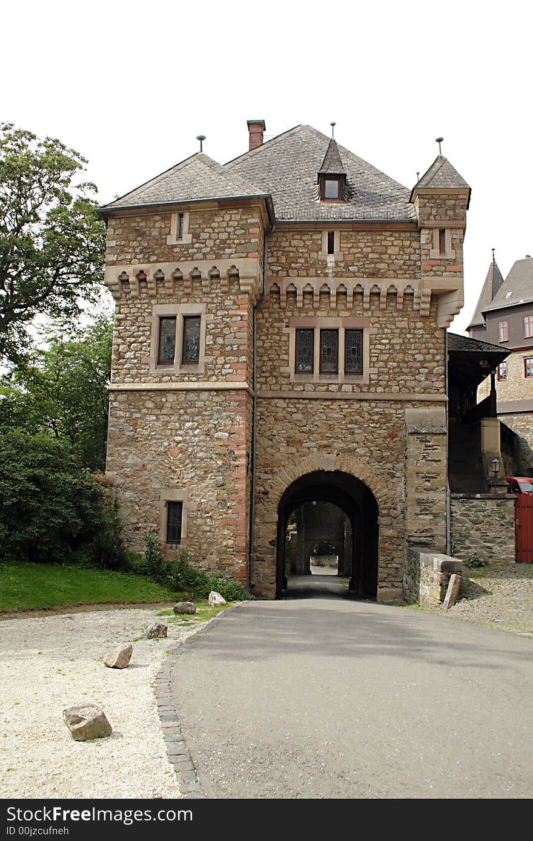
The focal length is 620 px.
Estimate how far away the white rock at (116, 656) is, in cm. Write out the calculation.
Edge pixels: (105, 666), (132, 644)
Physical size: about 39.5 cm
Apparent size = sqrt((132 - 105)^2 + (666 - 644)^2) = 35 px
Depth = focal length * physical size / apparent size = 620 * 39.5 / 35 = 699.7 cm
